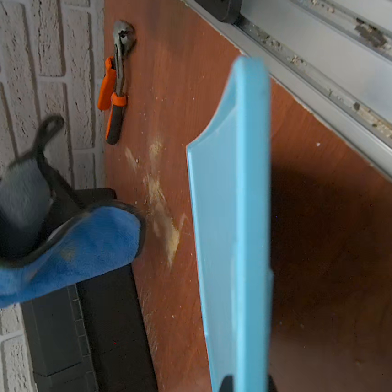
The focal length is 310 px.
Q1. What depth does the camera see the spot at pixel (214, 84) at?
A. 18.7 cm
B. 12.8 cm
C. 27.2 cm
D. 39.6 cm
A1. C

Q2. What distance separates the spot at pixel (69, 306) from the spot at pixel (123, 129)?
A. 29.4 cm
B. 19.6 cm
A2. A

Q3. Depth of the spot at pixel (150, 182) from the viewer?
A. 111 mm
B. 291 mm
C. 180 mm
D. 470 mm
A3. D

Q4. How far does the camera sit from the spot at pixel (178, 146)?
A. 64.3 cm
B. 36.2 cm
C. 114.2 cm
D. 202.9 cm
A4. B

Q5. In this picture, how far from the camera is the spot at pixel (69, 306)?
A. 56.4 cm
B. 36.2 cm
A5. A

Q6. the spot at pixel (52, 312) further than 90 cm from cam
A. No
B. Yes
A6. A

